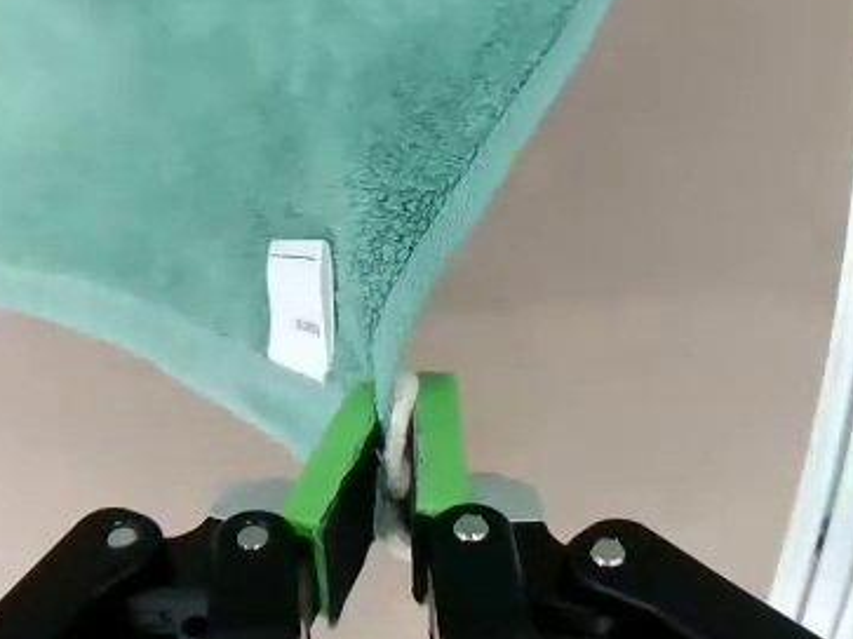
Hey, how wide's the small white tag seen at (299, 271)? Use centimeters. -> 2.2 cm.
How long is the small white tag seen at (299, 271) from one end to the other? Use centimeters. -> 4.9 cm.
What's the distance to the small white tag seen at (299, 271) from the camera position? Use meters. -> 0.298 m.
